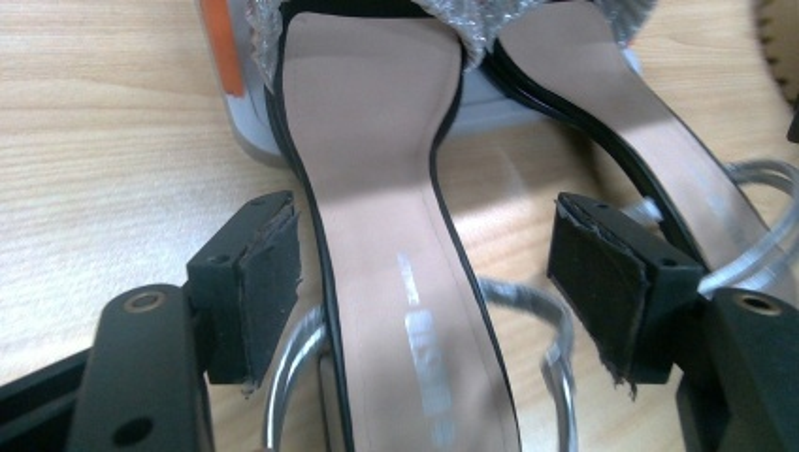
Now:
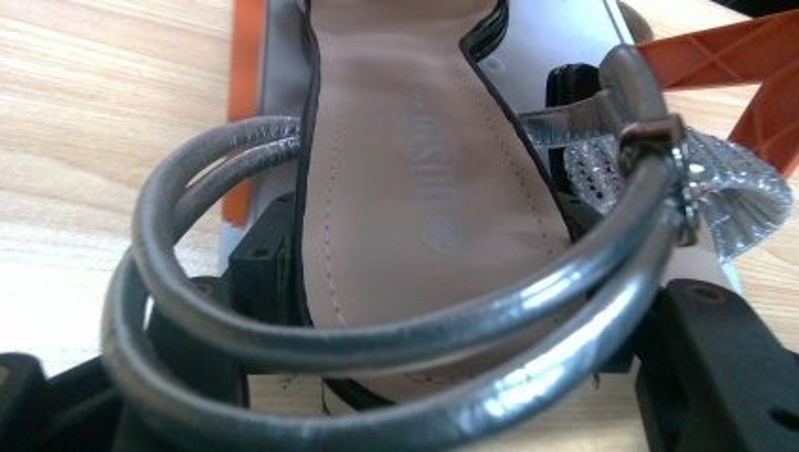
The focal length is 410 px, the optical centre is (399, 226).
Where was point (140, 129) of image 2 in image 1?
[131, 41]
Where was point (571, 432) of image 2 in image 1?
[517, 196]
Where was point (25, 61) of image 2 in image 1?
[13, 1]
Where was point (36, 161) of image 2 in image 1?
[68, 83]
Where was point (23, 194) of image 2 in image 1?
[73, 110]
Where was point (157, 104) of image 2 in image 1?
[135, 18]
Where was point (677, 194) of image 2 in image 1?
moved
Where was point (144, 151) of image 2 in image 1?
[143, 59]
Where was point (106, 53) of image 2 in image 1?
out of view
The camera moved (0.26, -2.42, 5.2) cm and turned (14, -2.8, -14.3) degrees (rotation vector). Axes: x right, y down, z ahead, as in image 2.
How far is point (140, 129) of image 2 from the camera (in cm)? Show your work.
Same point in image 1: (131, 41)
Lens distortion: small
Without the rotation = (131, 41) rotated by (-14, 2.8, 14.3) degrees = (216, 104)
Parallax in x = 216 - 140 = 76 px
Pixels from centre = 216 - 399 = -183 px
Depth = (focal length * move right - pixels from centre * move ahead) / parallax = (410 * 0.26 - (-183) * 5.2) / 76 = (106.6 - (-951.6)) / 76 = 1058.2 / 76 = 13.9 cm
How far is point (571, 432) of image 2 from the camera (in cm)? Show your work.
Same point in image 1: (517, 196)
Lens distortion: small
Without the rotation = (517, 196) rotated by (-14, 2.8, 14.3) degrees = (533, 330)
Parallax in y = 330 - 432 = -102 px
Pixels from centre = 330 - 226 = 104 px
Depth = (focal length * move down - pixels from centre * move ahead) / parallax = (410 * (-2.42) - 104 * 5.2) / (-102) = (-992.2 - 540.8) / (-102) = -1533 / (-102) = 15.0 cm
